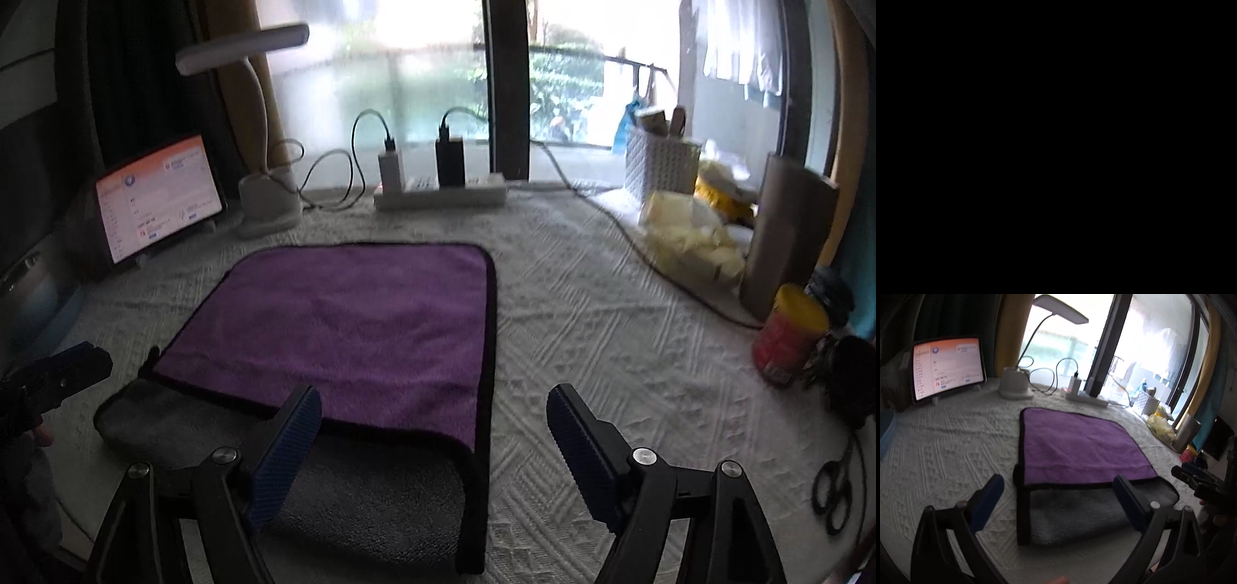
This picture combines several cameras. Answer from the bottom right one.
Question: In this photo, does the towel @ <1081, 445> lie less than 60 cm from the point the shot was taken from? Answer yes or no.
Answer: Yes.

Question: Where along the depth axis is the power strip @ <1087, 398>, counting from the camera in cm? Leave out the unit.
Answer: 48.0

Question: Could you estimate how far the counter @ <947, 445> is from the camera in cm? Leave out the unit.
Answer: 16.8

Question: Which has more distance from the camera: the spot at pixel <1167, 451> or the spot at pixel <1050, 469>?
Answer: spot at pixel <1167, 451>

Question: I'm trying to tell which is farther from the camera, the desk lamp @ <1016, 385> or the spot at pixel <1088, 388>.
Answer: spot at pixel <1088, 388>

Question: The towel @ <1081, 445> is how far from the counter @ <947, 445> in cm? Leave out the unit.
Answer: 24.1

